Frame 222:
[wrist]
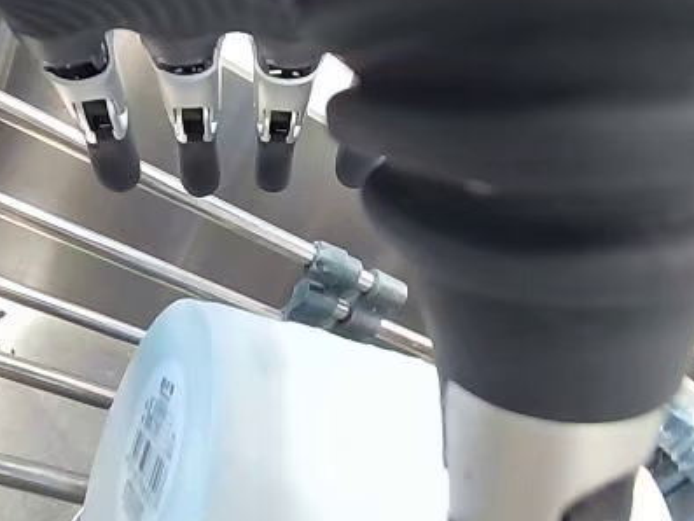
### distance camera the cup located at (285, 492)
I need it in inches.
3.7

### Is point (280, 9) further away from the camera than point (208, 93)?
No

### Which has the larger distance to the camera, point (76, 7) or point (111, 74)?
point (111, 74)

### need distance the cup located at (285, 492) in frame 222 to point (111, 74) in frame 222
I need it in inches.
4.3

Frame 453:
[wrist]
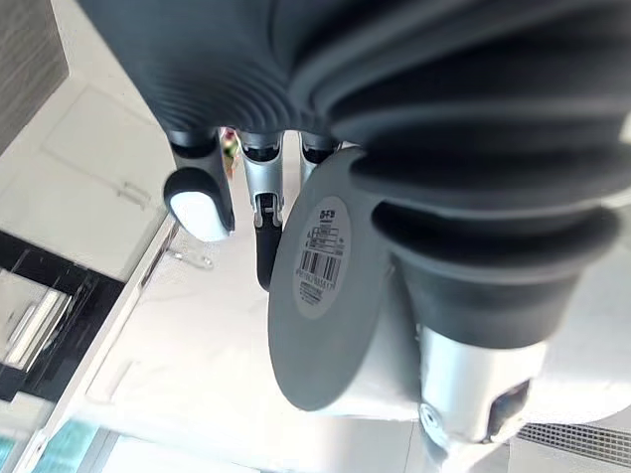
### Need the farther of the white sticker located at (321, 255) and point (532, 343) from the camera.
white sticker located at (321, 255)

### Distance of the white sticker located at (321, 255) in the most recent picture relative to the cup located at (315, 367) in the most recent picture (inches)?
1.4

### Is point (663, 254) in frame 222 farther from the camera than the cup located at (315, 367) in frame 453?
No

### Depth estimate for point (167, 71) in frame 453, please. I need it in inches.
2.8

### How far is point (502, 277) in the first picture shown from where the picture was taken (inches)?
2.2

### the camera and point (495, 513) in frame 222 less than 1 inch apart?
No

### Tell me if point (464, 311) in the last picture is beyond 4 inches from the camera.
No

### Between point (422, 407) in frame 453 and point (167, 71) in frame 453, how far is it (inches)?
4.2

